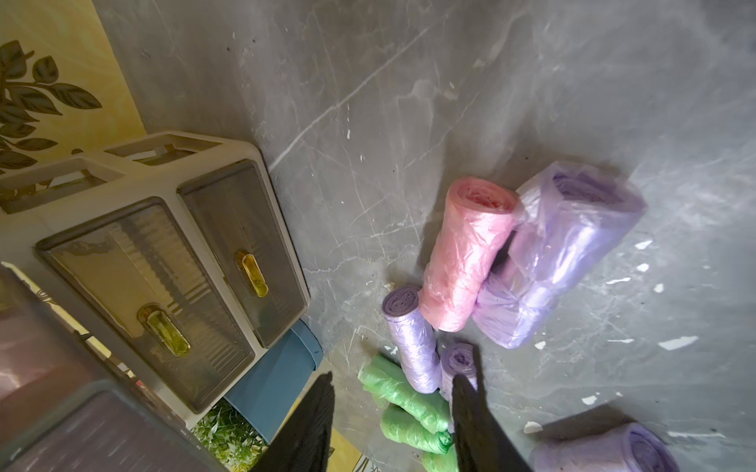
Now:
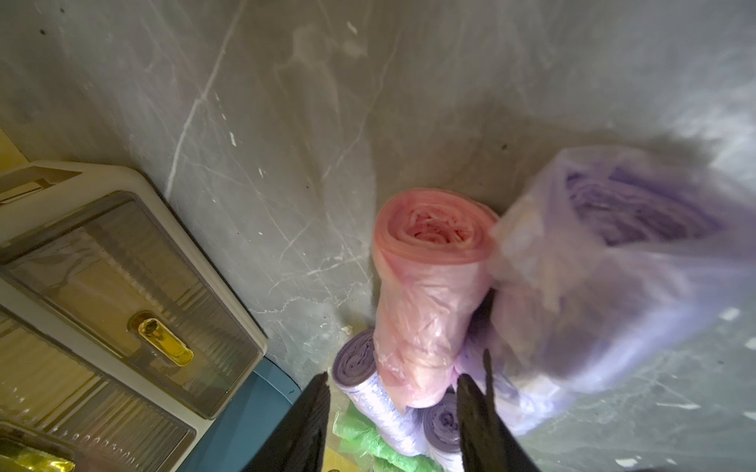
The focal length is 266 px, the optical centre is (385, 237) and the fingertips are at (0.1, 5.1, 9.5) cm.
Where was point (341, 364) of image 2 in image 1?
[387, 304]
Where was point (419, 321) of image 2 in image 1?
[466, 251]
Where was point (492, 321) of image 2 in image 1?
[510, 253]
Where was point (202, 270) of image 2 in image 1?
[282, 229]
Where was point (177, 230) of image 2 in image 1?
[272, 194]
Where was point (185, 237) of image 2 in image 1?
[275, 201]
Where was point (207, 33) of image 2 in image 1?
[357, 72]
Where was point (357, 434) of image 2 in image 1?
[378, 381]
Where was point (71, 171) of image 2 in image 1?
[208, 141]
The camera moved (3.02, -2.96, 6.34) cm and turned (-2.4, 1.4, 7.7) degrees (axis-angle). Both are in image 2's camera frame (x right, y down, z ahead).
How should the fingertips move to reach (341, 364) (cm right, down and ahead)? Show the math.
Match in image 1: (387, 304)
Lens distortion: small
Corrected for the turn = (387, 304) rotated by (2.4, -1.4, -7.7) degrees = (389, 292)
Parallax in y = 292 − 364 = -72 px
Pixels from centre = 292 − 237 = 55 px
Depth = (focal length × move down − pixels from centre × move ahead) ÷ parallax = (266 × (-2.96) − 55 × 6.34) ÷ (-72) = (-787.36 − 348.7) ÷ (-72) = -1136.06 ÷ (-72) = 15.8 cm
Right of the camera ≈ -2.7 cm
Down from the camera ≈ 7.0 cm
From the fingertips = (right, down, depth) − fingertips = (-2.7, 7.0, 15.8) − (0.1, 5.1, 9.5) = (-2.8, 1.9, 6.3) cm
Between the fingers? no
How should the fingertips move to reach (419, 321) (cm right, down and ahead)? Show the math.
Match in image 1: (466, 251)
Lens distortion: small
Corrected for the turn = (466, 251) rotated by (2.4, -1.4, -7.7) degrees = (459, 229)
Parallax in y = 229 − 321 = -92 px
Pixels from centre = 229 − 237 = -8 px
Depth = (focal length × move down − pixels from centre × move ahead) ÷ parallax = (266 × (-2.96) − (-8) × 6.34) ÷ (-92) = (-787.36 − (-50.72)) ÷ (-92) = -736.64 ÷ (-92) = 8.0 cm
Right of the camera = (x − centre x) × depth ÷ focal length = (419 − 385) × 8.0 ÷ 266 = 1.0 cm
Down from the camera = (y − centre y) × depth ÷ focal length = (321 − 237) × 8.0 ÷ 266 = 2.5 cm
From the fingertips = (right, down, depth) − fingertips = (1.0, 2.5, 8.0) − (0.1, 5.1, 9.5) = (0.9, -2.6, -1.5) cm
Between the fingers? no
